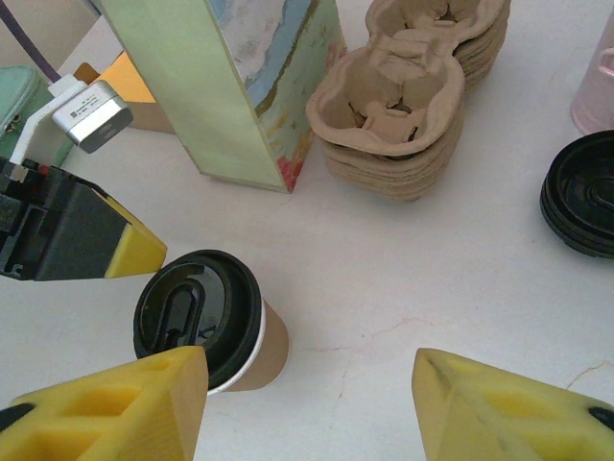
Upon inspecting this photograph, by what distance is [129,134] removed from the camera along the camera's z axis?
518mm

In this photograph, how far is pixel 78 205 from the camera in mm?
212

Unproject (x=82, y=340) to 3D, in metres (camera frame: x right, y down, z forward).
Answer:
(-0.229, 0.113, 0.383)

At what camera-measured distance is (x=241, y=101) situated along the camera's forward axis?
0.898 feet

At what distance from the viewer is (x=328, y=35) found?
348 millimetres

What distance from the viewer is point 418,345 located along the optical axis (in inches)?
11.23

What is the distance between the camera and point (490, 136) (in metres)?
0.35

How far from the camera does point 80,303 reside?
0.41 metres

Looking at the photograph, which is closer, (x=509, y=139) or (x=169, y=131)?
(x=509, y=139)

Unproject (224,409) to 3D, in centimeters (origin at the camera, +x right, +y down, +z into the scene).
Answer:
(-6.6, 14.7, 30.7)

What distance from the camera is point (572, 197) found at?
0.892 feet

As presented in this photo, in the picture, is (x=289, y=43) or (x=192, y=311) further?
(x=289, y=43)

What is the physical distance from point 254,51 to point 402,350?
0.24m

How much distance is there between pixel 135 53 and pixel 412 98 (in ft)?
0.71

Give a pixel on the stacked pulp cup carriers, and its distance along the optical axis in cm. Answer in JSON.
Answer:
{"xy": [403, 96], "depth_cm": 31.2}

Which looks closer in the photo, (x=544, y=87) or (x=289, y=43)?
(x=289, y=43)

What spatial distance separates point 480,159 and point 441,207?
5.9cm

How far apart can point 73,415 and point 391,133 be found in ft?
0.97
